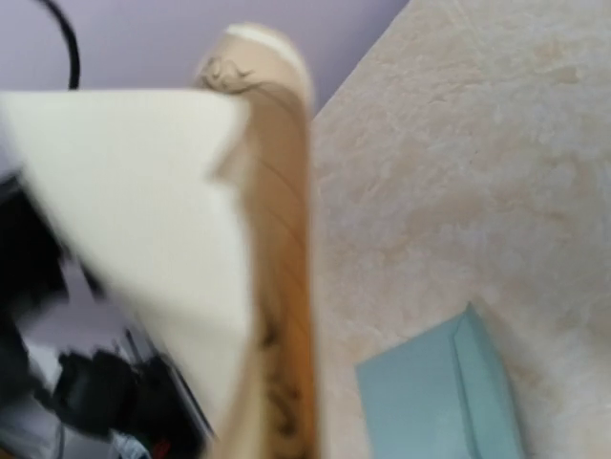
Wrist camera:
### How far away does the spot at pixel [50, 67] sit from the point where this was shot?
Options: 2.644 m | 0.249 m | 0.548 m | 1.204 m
0.548 m

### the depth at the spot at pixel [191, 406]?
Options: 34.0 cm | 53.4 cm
53.4 cm

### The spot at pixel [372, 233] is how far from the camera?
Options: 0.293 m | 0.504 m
0.504 m

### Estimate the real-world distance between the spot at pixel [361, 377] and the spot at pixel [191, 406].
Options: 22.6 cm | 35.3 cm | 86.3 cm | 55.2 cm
22.6 cm

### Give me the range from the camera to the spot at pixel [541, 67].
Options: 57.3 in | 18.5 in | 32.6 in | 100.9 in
18.5 in

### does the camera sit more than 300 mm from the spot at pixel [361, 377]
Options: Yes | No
Yes

